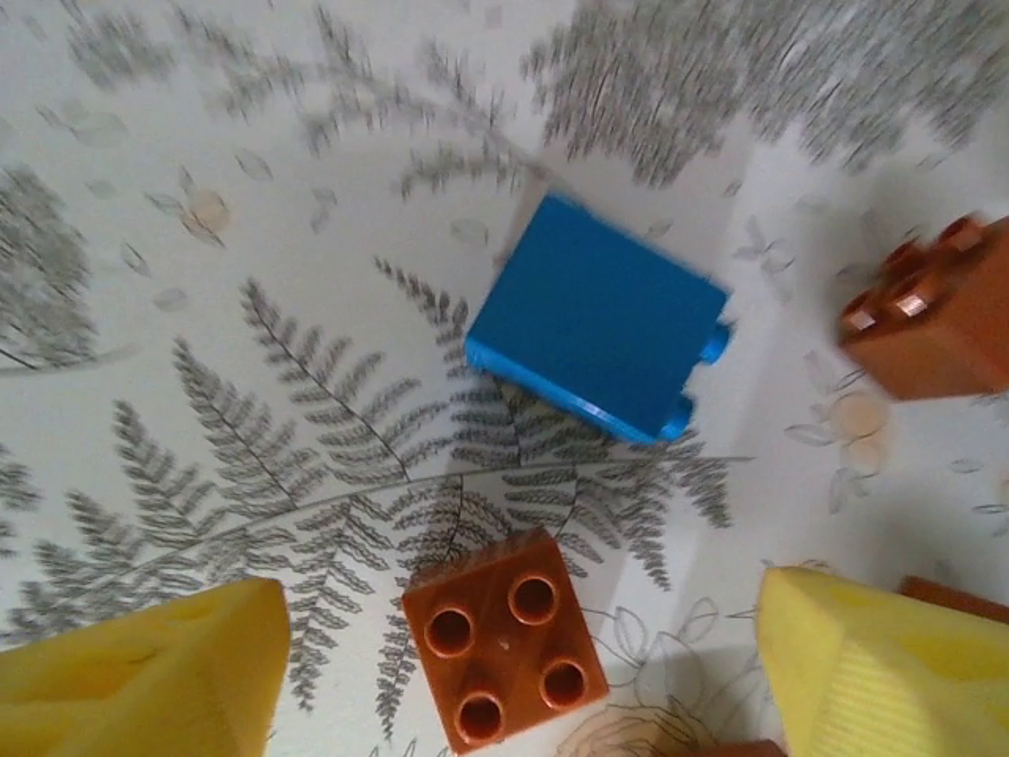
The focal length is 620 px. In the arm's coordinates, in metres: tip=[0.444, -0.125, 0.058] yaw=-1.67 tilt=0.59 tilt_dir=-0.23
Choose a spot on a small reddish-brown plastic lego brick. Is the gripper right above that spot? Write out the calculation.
Small reddish-brown plastic lego brick: at (495, 619)
Spot straight below the gripper: (511, 579)
Error right in the image ≈ -0.003 m
Error up in the image ≈ -0.006 m
Image right, in the arm's axes = (cos(yaw), sin(yaw)) = (cos(-1.67), sin(-1.67)) = (-0.099, -0.995)
Image up, in the arm's axes = (-sin(yaw), cos(yaw)) = (0.995, -0.099)
Move = error right * image right + error up * image up = -0.003 * (-0.099, -0.995) + (-0.006) * (0.995, -0.099) = (-0.006, 0.004) m
New position = tip + move = (0.444, -0.125) + (-0.006, 0.004) = (0.438, -0.121) m
Distance to move = sqrt((-0.006)^2 + 0.004^2) = 0.007 m
Lined up (within 0.02 m)? 0.007 < 0.02, so yes
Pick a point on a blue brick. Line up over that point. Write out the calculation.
Blue brick: at (593, 322)
Spot straight below the gripper: (511, 579)
Error right in the image ≈ 0.014 m
Error up in the image ≈ 0.047 m
Image right, in the arm's axes = (cos(yaw), sin(yaw)) = (cos(-1.67), sin(-1.67)) = (-0.099, -0.995)
Image up, in the arm's axes = (-sin(yaw), cos(yaw)) = (0.995, -0.099)
Move = error right * image right + error up * image up = 0.014 * (-0.099, -0.995) + 0.047 * (0.995, -0.099) = (0.045, -0.019) m
New position = tip + move = (0.444, -0.125) + (0.045, -0.019) = (0.489, -0.144) m
Distance to move = sqrt(0.045^2 + (-0.019)^2) = 0.049 m
Lined up already (within 0.02 m)? 0.049 >= 0.02, so no
